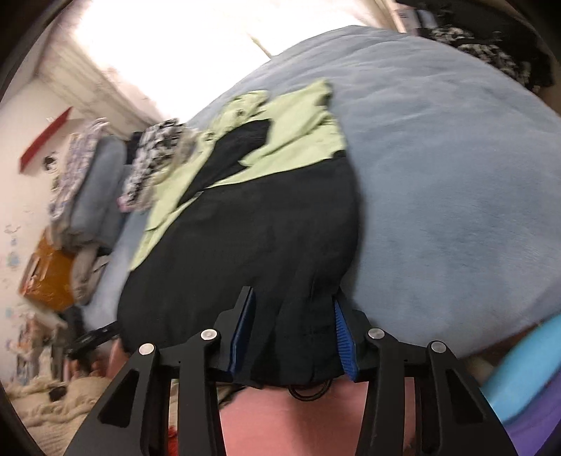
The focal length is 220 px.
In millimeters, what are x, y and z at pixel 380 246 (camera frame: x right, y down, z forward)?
(80, 9, 170)

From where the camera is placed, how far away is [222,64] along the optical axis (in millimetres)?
1167

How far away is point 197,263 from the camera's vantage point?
28.2 cm

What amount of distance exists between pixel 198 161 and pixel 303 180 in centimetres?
43.2

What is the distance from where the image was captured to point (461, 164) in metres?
0.155

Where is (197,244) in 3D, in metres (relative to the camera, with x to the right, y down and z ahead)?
(-0.135, 0.013, 0.307)

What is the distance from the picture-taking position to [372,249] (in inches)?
6.80

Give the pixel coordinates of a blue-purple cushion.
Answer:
[526, 368]

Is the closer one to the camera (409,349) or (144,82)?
(409,349)

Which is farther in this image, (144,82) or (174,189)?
(144,82)

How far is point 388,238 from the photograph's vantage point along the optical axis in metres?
0.169

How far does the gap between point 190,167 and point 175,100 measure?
4.586 ft

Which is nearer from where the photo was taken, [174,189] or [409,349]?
[409,349]

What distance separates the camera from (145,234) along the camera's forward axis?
1.705 feet

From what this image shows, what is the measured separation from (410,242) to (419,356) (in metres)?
0.116

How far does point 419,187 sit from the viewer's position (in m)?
0.173

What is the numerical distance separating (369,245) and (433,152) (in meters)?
0.134

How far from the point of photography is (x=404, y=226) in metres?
0.165
